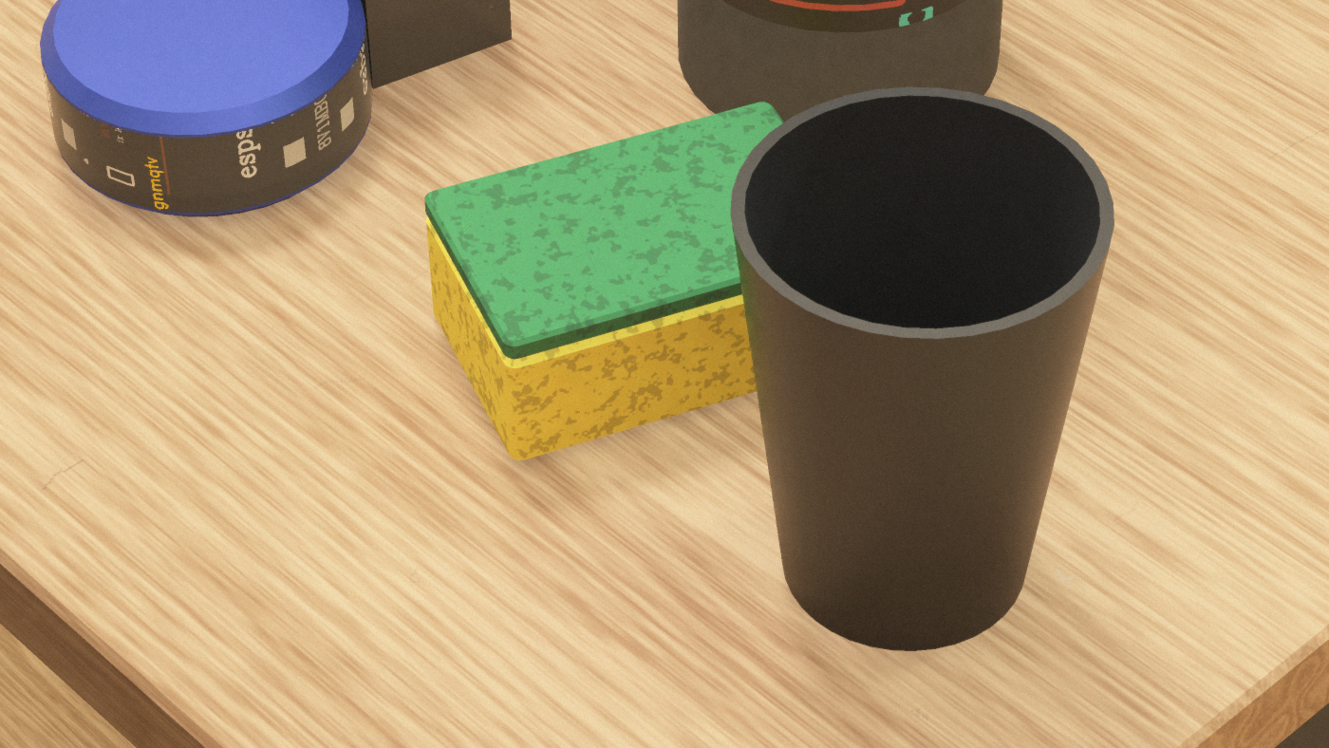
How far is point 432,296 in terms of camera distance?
875mm

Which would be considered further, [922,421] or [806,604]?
[806,604]

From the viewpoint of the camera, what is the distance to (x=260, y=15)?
0.914 m

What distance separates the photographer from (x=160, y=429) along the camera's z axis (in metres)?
0.853

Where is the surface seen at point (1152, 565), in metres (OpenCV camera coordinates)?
(0.114, 0.045, 0.816)

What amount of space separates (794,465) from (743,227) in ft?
0.194

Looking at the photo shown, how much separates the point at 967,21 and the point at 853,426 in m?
0.205

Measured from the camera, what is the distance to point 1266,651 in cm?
79.6

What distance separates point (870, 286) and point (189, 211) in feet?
0.656

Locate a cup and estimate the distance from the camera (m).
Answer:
(911, 413), 0.732 m

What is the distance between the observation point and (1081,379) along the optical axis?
0.862m

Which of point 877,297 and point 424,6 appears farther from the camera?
point 424,6

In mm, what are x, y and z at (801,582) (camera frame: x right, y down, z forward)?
(31, 48, 799)

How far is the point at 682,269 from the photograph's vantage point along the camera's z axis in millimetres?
832

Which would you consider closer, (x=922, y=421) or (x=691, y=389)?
(x=922, y=421)

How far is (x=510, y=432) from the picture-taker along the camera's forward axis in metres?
0.836

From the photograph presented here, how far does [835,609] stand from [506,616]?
0.076m

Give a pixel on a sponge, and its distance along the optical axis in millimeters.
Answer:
(599, 283), 829 millimeters

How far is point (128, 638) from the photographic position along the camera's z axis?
2.636 feet
